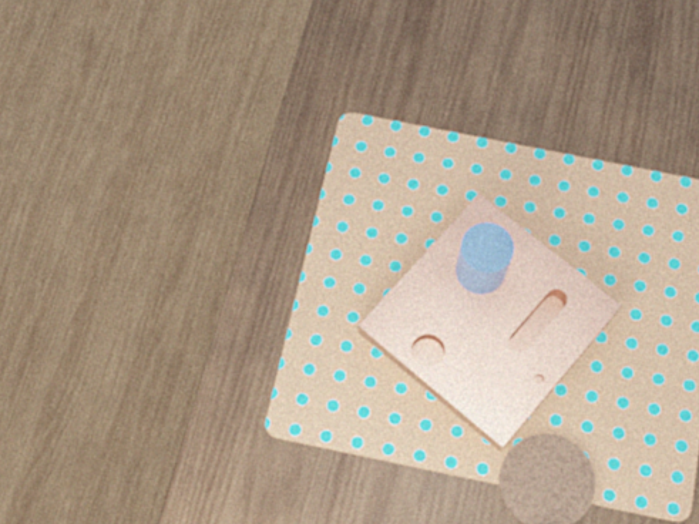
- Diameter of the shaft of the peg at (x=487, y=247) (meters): 0.052 m
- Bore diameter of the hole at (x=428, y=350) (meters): 0.034 m
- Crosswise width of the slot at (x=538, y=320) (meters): 0.022 m
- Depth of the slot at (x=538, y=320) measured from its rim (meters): 0.025 m
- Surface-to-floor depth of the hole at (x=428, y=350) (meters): 0.019 m
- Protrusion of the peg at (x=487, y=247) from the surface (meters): 0.068 m
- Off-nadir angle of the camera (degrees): 20°
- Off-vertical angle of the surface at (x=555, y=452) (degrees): 90°
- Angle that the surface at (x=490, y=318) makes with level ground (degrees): 0°
